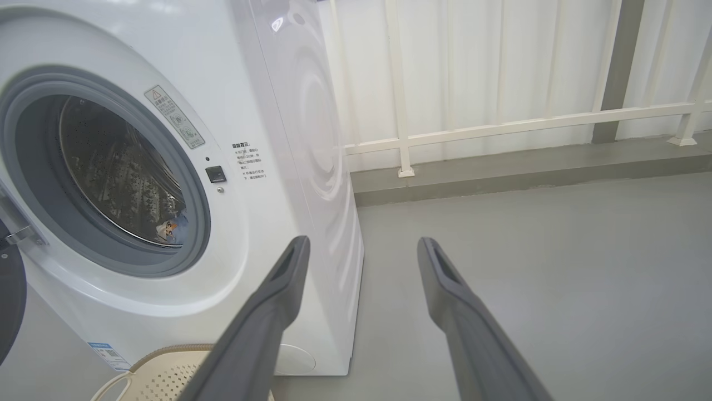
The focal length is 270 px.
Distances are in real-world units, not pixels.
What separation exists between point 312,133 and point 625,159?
4.288 ft

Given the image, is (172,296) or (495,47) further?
(495,47)

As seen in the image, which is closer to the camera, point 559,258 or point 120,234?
point 120,234

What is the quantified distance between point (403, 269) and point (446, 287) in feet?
2.553

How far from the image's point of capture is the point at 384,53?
3.681ft

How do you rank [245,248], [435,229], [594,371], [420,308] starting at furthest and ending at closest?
[435,229] > [420,308] > [594,371] > [245,248]

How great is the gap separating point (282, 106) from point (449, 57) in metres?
1.009

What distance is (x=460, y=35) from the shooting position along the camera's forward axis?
1.058m

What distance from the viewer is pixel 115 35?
27.7 cm

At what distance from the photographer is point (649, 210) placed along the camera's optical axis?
862mm

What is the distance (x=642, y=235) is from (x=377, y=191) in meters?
0.895

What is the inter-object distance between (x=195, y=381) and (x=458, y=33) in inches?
52.81

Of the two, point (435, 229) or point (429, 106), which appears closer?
point (435, 229)

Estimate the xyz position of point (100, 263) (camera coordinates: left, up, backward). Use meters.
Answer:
(0.458, -0.076, -0.484)

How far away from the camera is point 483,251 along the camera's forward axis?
844 mm

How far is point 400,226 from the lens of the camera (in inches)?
41.52

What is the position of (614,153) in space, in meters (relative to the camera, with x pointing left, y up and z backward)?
(-1.116, 0.289, -1.113)

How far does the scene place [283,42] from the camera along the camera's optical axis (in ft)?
1.274

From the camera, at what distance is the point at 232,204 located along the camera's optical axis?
39.0 centimetres

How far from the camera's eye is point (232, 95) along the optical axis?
0.978 ft

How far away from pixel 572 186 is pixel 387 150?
791 mm

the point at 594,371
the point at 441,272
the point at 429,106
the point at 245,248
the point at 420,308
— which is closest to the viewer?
the point at 441,272

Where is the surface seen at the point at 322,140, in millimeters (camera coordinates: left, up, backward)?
(61, 162, -545)
